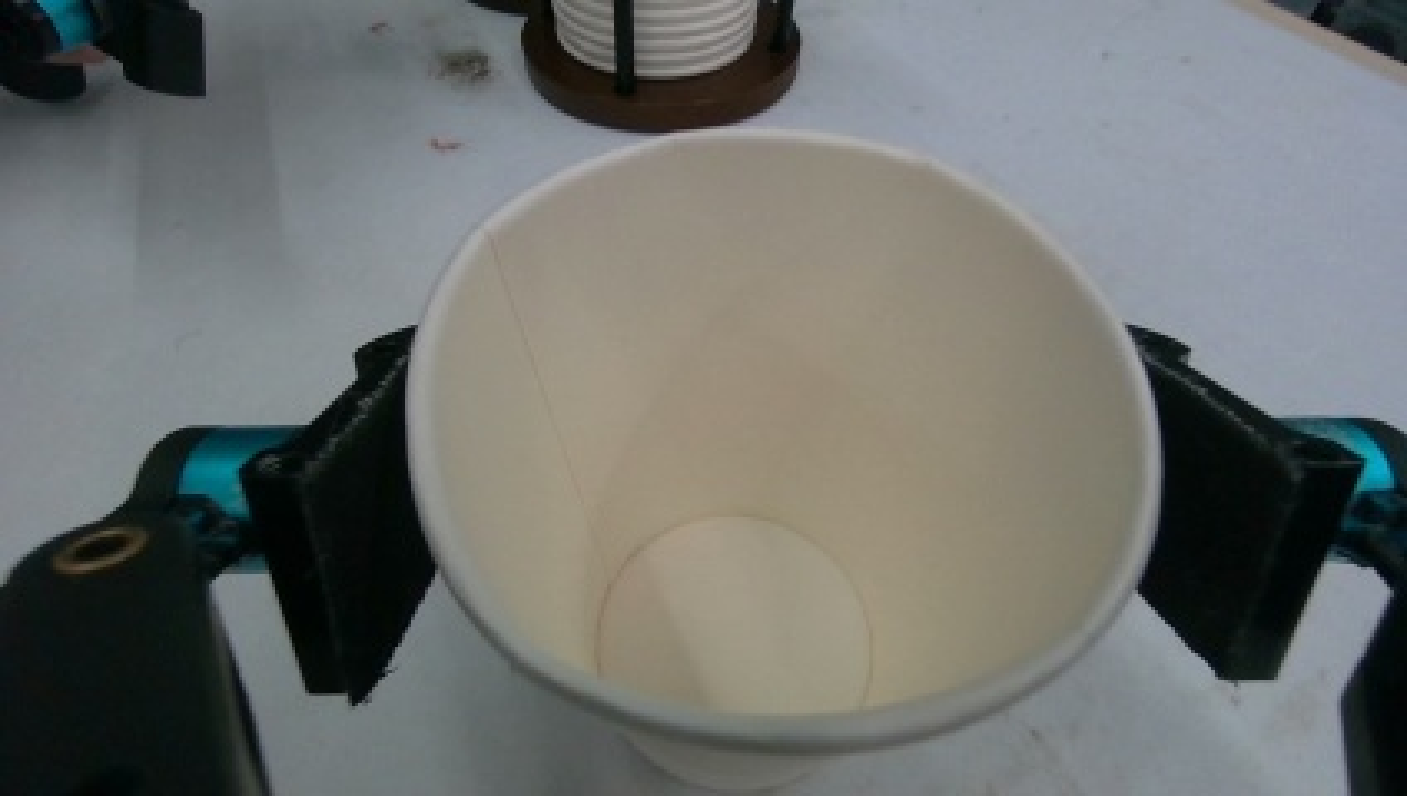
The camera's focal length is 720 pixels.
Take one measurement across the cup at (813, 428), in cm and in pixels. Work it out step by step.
Physical span ≈ 7.4 cm
Endpoints: (436, 554), (1122, 326)
Span in pixels = √((1122 - 436)² + (554 - 326)²) = 723 px
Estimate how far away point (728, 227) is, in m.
0.100
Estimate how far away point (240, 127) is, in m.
0.251
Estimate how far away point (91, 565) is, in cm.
6.0
